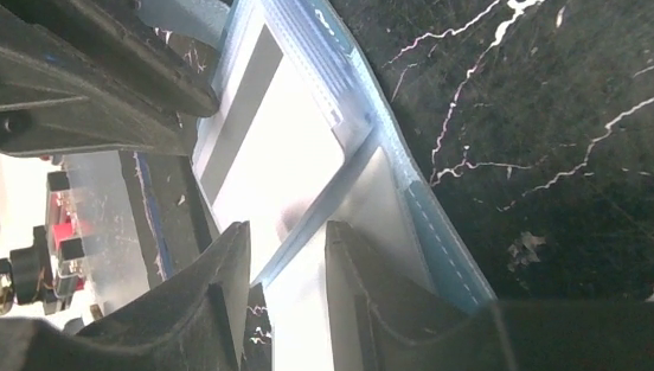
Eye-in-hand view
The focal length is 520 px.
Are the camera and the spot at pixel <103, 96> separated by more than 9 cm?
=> Yes.
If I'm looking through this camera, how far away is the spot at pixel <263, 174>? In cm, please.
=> Depth: 16.9 cm.
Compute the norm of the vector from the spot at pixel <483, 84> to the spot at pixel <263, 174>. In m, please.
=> Around 0.083 m, point to point.
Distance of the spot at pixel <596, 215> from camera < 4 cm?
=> No.
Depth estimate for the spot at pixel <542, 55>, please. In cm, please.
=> The spot at pixel <542, 55> sits about 9.7 cm away.
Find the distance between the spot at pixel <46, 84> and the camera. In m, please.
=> It's roughly 0.163 m from the lens.
